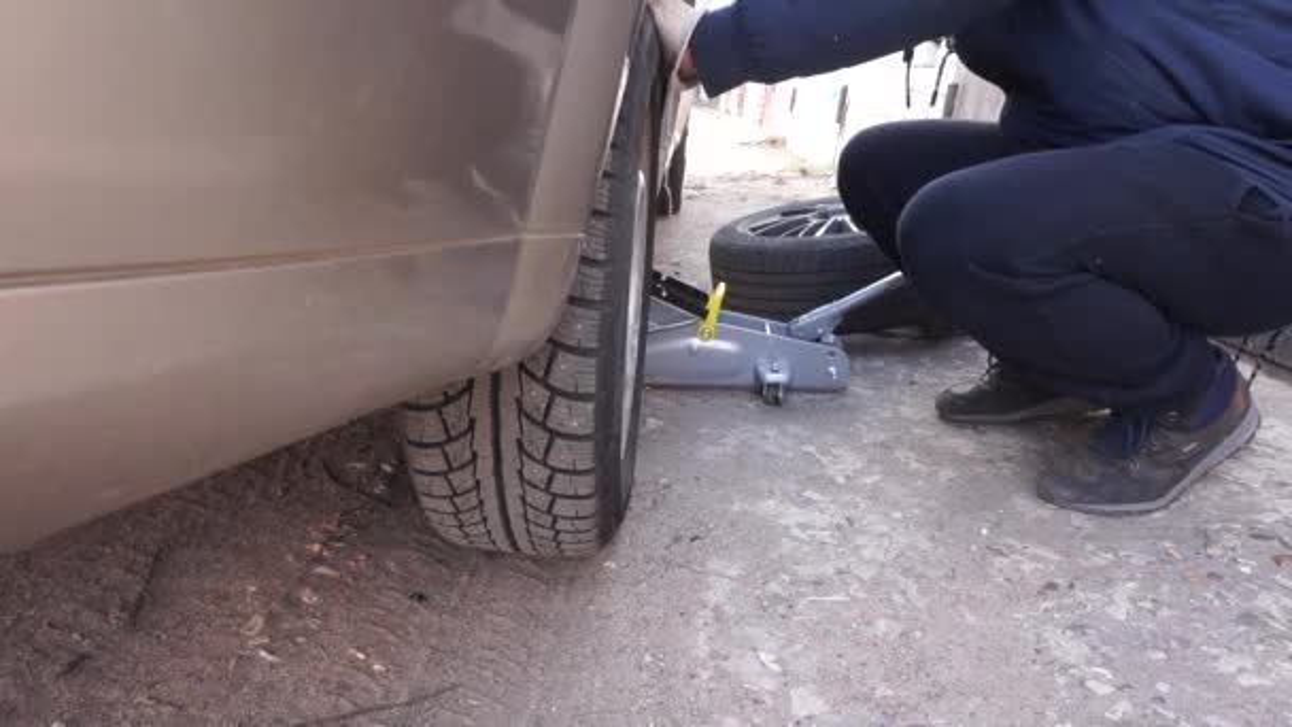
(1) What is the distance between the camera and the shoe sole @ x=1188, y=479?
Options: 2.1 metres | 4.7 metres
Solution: 2.1 metres
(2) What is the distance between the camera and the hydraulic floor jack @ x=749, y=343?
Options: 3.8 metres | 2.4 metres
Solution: 2.4 metres
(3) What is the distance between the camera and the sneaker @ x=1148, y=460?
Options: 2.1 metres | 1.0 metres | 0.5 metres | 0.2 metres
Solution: 2.1 metres
